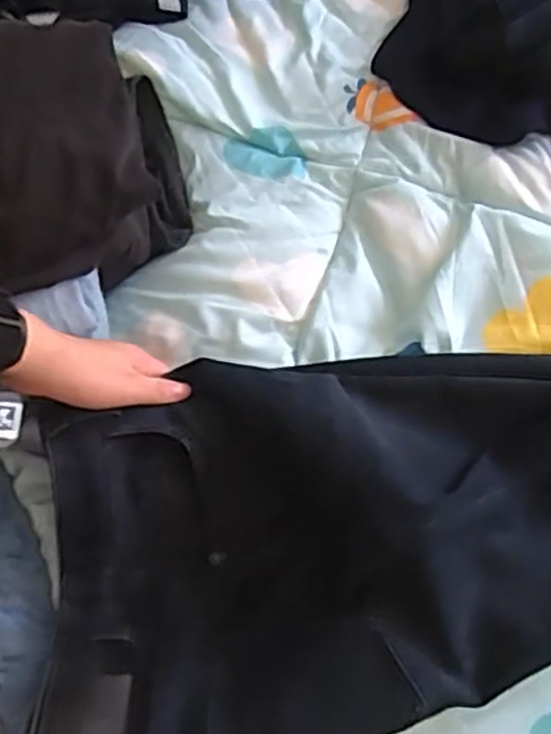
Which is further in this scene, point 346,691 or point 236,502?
point 236,502

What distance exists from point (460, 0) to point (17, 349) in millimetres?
520

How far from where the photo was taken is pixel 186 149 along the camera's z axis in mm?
729

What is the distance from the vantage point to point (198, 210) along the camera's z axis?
2.316 feet

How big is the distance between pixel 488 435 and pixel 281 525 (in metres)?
0.174

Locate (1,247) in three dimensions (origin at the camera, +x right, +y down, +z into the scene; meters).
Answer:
(-0.185, -0.084, 0.545)

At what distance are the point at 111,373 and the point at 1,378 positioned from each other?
72 millimetres

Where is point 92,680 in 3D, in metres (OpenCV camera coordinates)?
(-0.122, 0.213, 0.571)

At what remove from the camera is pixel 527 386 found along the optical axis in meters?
0.598

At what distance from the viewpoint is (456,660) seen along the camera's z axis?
54.2cm

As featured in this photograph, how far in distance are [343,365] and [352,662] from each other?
0.222 meters

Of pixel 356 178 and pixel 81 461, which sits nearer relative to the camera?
pixel 81 461

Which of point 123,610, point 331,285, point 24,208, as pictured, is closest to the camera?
point 24,208

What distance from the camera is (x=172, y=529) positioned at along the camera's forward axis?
607 millimetres

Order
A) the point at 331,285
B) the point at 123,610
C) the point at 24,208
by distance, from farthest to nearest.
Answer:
1. the point at 331,285
2. the point at 123,610
3. the point at 24,208

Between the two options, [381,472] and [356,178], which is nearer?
[381,472]

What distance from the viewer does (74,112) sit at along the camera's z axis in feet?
1.830

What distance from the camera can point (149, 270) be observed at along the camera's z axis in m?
0.692

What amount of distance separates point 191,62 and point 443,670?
59.1 cm

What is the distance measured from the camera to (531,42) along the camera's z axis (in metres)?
0.638

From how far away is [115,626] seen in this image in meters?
0.592

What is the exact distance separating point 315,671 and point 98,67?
46.1 cm

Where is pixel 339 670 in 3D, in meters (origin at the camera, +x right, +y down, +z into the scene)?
(0.046, 0.206, 0.547)
